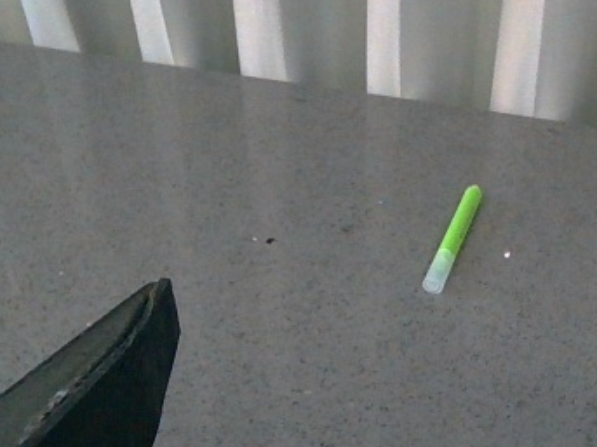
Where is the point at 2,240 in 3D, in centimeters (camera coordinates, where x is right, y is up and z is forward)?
(-23.1, -1.2, 58.1)

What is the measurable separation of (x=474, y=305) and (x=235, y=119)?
1.149ft

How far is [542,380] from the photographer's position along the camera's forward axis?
1.429 ft

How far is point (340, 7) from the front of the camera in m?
0.75

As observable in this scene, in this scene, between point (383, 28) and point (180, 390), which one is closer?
point (180, 390)

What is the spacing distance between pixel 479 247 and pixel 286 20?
13.96 inches

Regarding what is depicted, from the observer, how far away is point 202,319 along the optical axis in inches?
19.62

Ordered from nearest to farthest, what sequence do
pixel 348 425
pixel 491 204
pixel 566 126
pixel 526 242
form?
pixel 348 425
pixel 526 242
pixel 491 204
pixel 566 126

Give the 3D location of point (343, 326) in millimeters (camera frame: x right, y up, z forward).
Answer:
(32, -70, 484)

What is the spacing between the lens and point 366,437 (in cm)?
41.0

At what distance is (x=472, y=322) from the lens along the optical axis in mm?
480

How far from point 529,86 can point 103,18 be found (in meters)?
0.53

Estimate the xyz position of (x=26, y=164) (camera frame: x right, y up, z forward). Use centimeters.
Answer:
(-25.0, 5.6, 67.6)

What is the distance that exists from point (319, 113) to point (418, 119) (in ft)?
0.35

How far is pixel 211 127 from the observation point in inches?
28.41

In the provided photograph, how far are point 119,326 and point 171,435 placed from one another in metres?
0.35

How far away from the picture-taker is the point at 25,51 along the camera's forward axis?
90.5cm

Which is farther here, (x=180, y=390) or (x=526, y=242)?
(x=526, y=242)

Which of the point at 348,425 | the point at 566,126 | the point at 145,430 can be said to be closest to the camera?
the point at 145,430

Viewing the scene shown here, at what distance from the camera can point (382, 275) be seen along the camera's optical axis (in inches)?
20.67

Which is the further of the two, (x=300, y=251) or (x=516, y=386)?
(x=300, y=251)

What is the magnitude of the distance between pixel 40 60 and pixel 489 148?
21.97 inches

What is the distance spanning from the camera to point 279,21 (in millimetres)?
749
